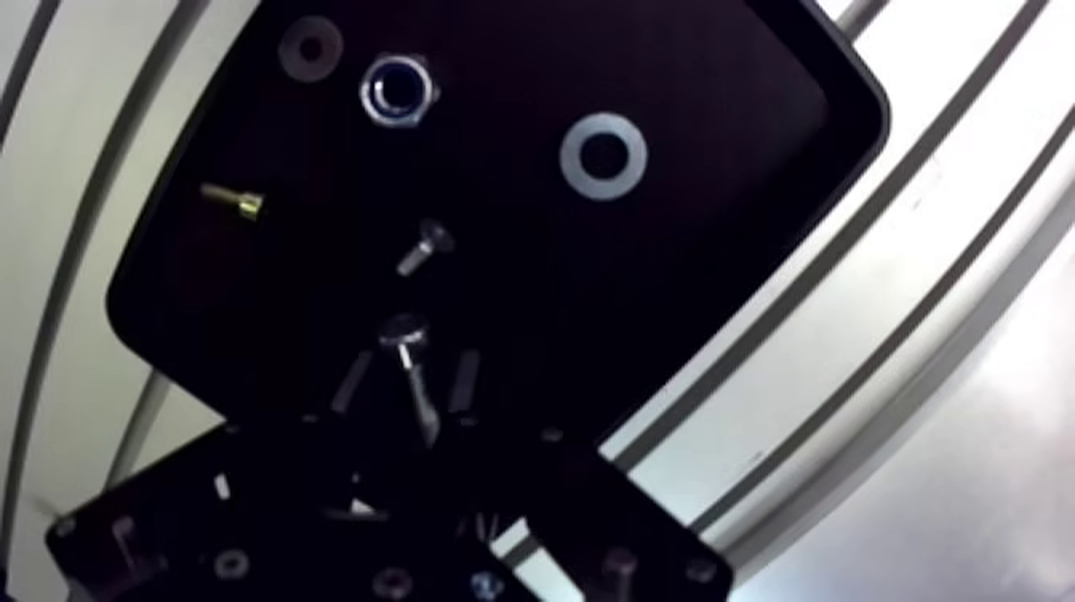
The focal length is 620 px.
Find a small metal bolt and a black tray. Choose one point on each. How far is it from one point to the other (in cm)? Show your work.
Small metal bolt: at (439, 244), depth ≈ 16.2 cm
Black tray: at (584, 287), depth ≈ 17.8 cm
Offset in the image plane ≈ 4.1 cm
Depth offset = 17.8 - 16.2 = 1.6 cm
Straight-line distance = √(offset in the image plane² + depth offset²) = √(4.1² + 1.6²) = 4.4 cm
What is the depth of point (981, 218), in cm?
17.9
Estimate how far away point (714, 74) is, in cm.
15.3
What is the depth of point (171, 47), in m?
0.145
